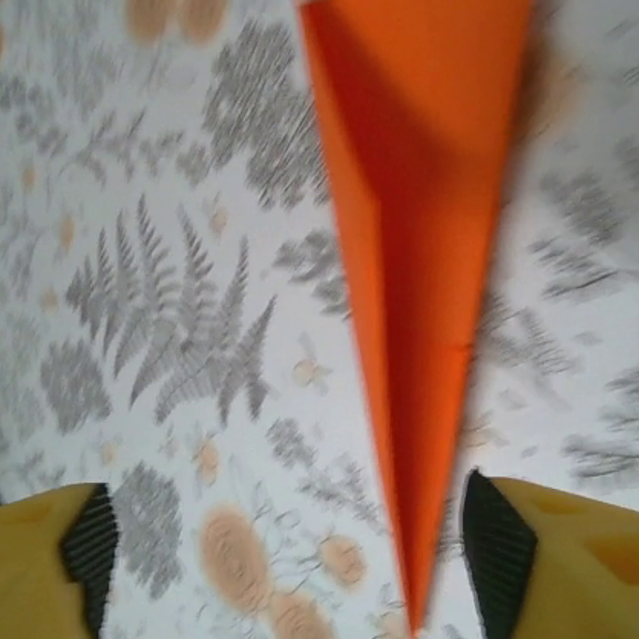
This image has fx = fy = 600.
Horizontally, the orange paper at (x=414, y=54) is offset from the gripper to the right.
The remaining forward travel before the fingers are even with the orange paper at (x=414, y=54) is 5 inches.
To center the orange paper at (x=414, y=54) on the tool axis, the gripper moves 2 inches right and 2 inches up.
